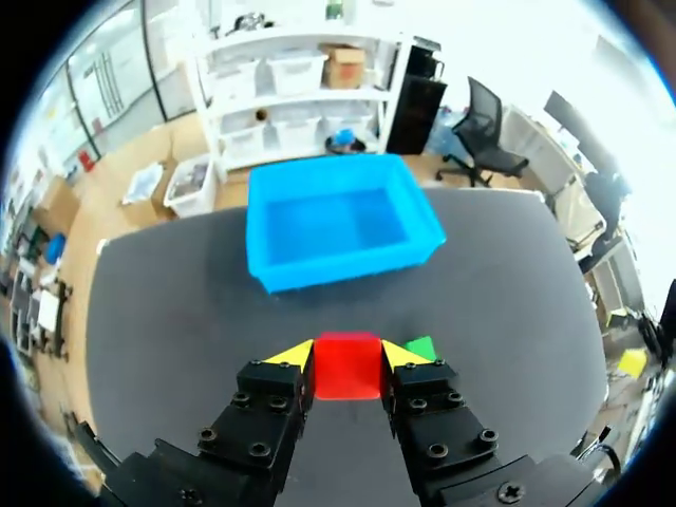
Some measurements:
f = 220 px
I want to know how far the green cube at <423, 345> is from the blue box at <338, 217>. Measure in inches. Digits only.
Answer: 8.7
Ranking the red cube at <346, 363> and the blue box at <338, 217> by distance from the camera, which comes out farther?
Answer: blue box
What depth would a depth sensor at the camera report for the green cube at <423, 345>, in inches? Digits only.
Answer: 9.1
